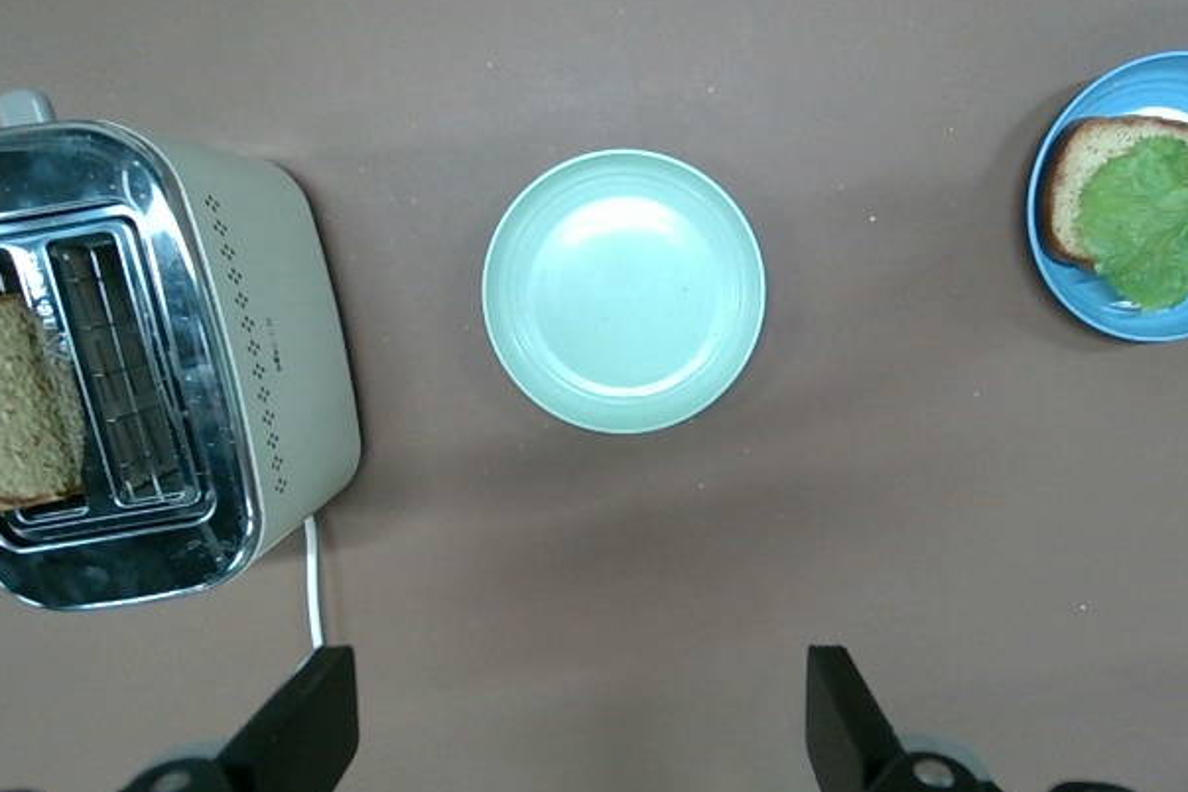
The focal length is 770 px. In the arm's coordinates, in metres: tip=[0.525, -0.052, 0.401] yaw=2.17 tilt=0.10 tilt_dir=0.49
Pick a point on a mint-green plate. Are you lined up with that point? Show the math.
Mint-green plate: pixel (623, 280)
Going straight down, the gripper lands at: (624, 355)
Gap right in the image ~ 0.001 m
Gap up in the image ~ 0.054 m
Image right, in the arm's axes = (cos(yaw), sin(yaw)) = (cos(2.17), sin(2.17)) = (-0.564, 0.826)
Image up, in the arm's axes = (-sin(yaw), cos(yaw)) = (-0.826, -0.564)
Move = gap right * image right + gap up * image up = 0.001 * (-0.564, 0.826) + 0.054 * (-0.826, -0.564) = (-0.045, -0.030) m
Goal = tip + move = (0.525, -0.052) + (-0.045, -0.030) = (0.480, -0.082) m
Distance to move = sqrt((-0.045)**2 + (-0.030)**2) = 0.054 m
Lined up (within 0.02 m)? 0.054 >= 0.02, so no
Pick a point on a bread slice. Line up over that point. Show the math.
Bread slice: pixel (38, 395)
Going straight down, the gripper lands at: (624, 355)
Gap right in the image ~ -0.296 m
Gap up in the image ~ 0.016 m (as if seen from straight overhead; perspective puts the point's pixel below the landing spot)
Image right, in the arm's axes = (cos(yaw), sin(yaw)) = (cos(2.17), sin(2.17)) = (-0.564, 0.826)
Image up, in the arm's axes = (-sin(yaw), cos(yaw)) = (-0.826, -0.564)
Move = gap right * image right + gap up * image up = -0.296 * (-0.564, 0.826) + 0.016 * (-0.826, -0.564) = (0.154, -0.254) m
Goal = tip + move = (0.525, -0.052) + (0.154, -0.254) = (0.679, -0.306) m
Distance to move = sqrt(0.154**2 + (-0.254)**2) = 0.297 m
Lined up before the move (within 0.02 m)? 0.297 >= 0.02, so no
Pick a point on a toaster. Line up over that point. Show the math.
Toaster: pixel (164, 257)
Going straight down, the gripper lands at: (624, 355)
Gap right in the image ~ -0.223 m
Gap up in the image ~ 0.083 m
Image right, in the arm's axes = (cos(yaw), sin(yaw)) = (cos(2.17), sin(2.17)) = (-0.564, 0.826)
Image up, in the arm's axes = (-sin(yaw), cos(yaw)) = (-0.826, -0.564)
Move = gap right * image right + gap up * image up = -0.223 * (-0.564, 0.826) + 0.083 * (-0.826, -0.564) = (0.057, -0.231) m
Goal = tip + move = (0.525, -0.052) + (0.057, -0.231) = (0.582, -0.283) m
Distance to move = sqrt(0.057**2 + (-0.231)**2) = 0.238 m
Lined up before the move (within 0.02 m)? 0.238 >= 0.02, so no
